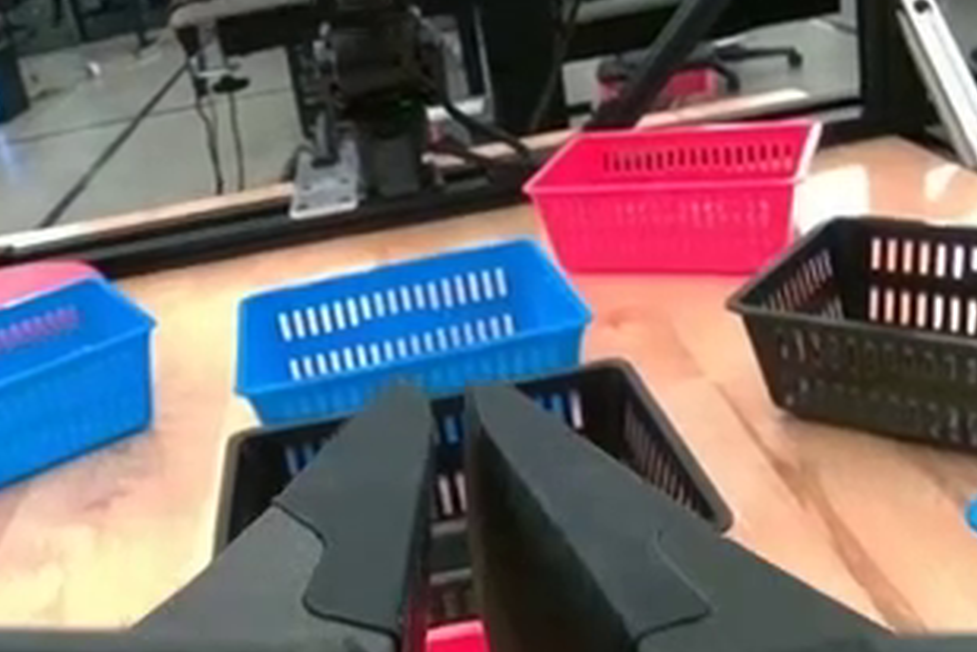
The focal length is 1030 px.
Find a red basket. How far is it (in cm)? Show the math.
Position in the image: (665, 200)
Endpoints: (539, 209), (792, 196)
Span in the image = √((792 - 539)² + (209 - 196)²) = 253 px
Actual span ≈ 13.6 cm
Distance = focal length · actual span / span in the image = 1030 · 13.6 / 253 = 55.4 cm
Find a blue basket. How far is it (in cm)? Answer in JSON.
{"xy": [11, 390], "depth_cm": 48.7}
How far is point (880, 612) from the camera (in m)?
0.32
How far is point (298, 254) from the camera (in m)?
0.74
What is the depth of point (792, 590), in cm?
6.2
